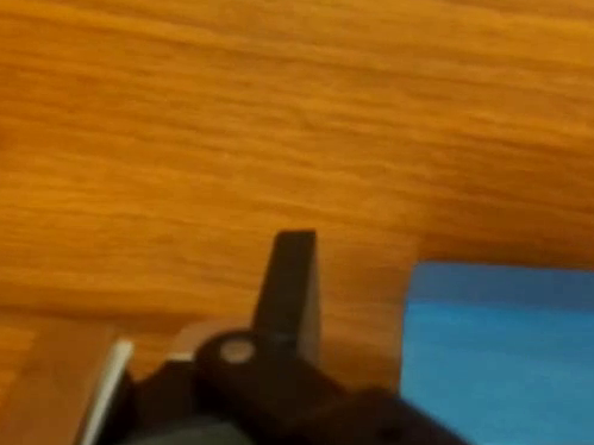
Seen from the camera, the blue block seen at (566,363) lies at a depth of 6.1 in.
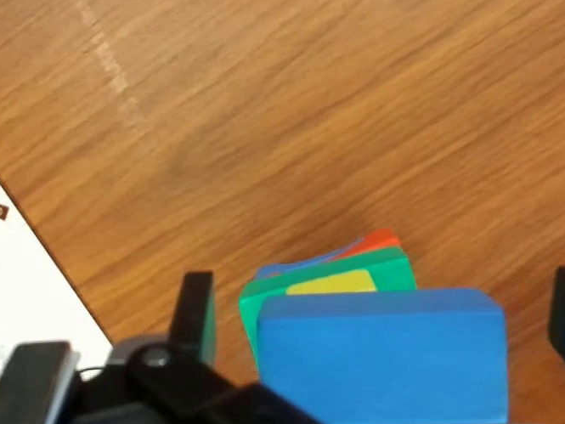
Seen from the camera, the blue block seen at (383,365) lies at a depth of 5.6 in.
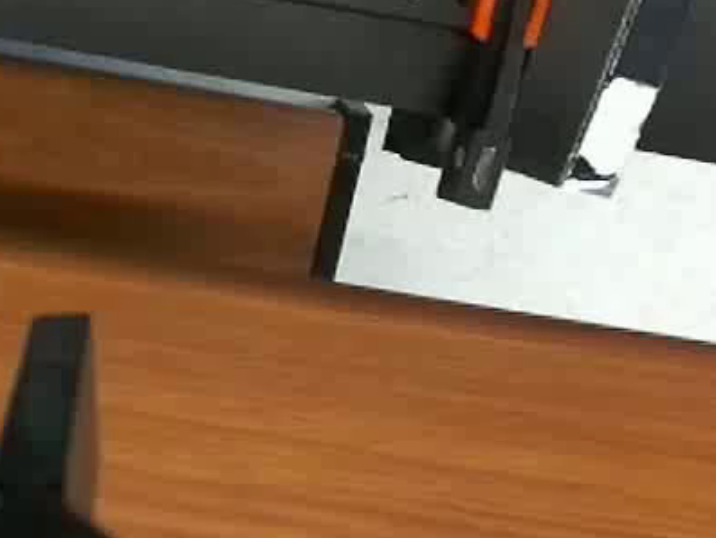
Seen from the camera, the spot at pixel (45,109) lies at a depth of 37.5 in.
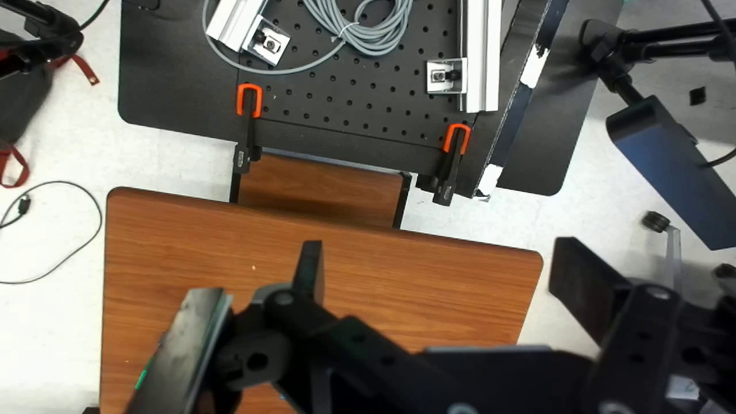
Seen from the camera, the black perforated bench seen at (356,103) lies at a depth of 20.5 in.
